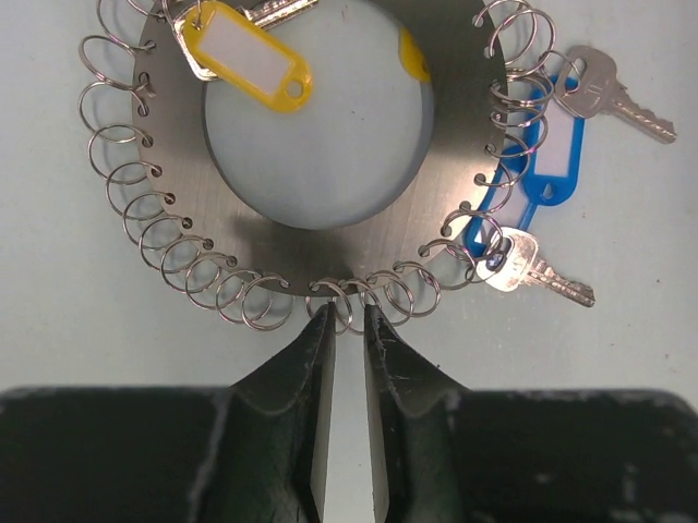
(1) The spot at pixel (x=567, y=263) is how far from the camera? Use millimeters.
Solution: Approx. 176 mm
(2) How far away does the yellow key tag at (x=245, y=56) sit from the point where this was shot? Use millimeters.
Solution: Approx. 157 mm
(3) How distant is the blue key tag at (x=551, y=163) from the yellow key tag at (x=245, y=56)? Use millimeters.
Solution: Approx. 125 mm
(4) If I'm looking through this camera, how far away is the silver keys at (x=524, y=267)? Use millimeters.
Solution: Approx. 173 mm
(5) I want to know how far the blue key tag at (x=551, y=163) is from the camera. Use millimeters.
Solution: Approx. 168 mm
(6) How far from the camera would you say the spot at pixel (x=250, y=462) is? Use millimeters.
Solution: Approx. 44 mm
